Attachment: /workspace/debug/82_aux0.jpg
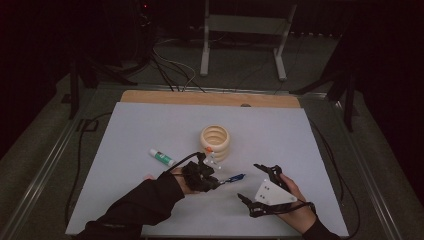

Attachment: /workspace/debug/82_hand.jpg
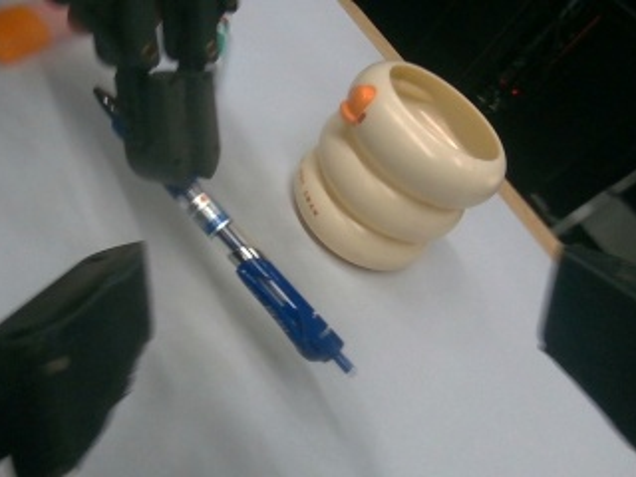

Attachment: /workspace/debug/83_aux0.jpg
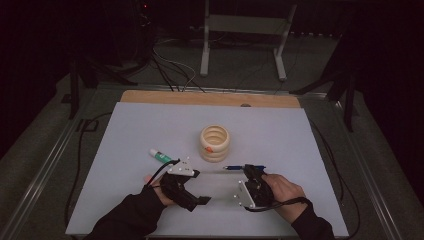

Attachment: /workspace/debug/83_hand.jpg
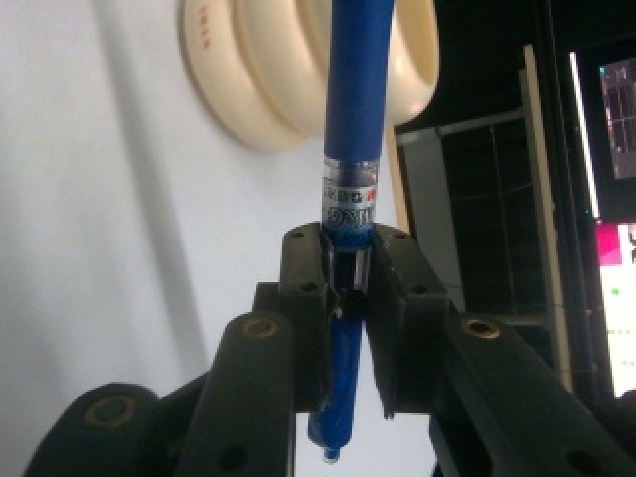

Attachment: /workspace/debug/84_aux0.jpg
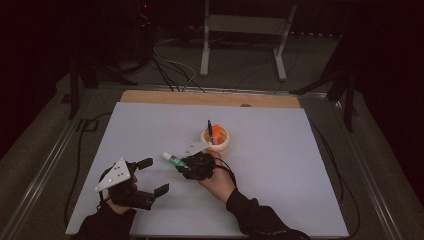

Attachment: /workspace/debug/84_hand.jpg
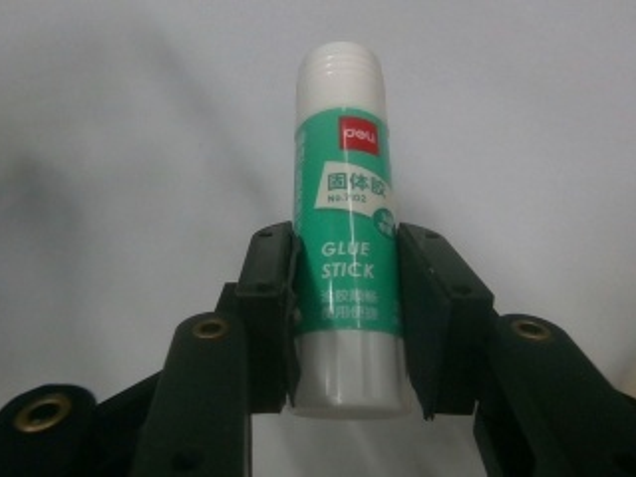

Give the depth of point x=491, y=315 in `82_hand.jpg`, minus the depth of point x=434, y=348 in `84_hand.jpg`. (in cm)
25.3 cm
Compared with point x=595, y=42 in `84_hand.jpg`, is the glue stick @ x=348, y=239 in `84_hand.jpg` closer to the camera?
Yes
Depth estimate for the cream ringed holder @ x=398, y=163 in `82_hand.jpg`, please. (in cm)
21.8 cm
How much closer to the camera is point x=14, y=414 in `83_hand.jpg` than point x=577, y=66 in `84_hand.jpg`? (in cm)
10.7 cm
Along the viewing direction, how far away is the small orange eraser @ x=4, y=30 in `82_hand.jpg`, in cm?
22.8 cm
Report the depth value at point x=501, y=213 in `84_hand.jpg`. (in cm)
18.5 cm
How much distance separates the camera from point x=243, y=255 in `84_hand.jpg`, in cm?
17.3 cm
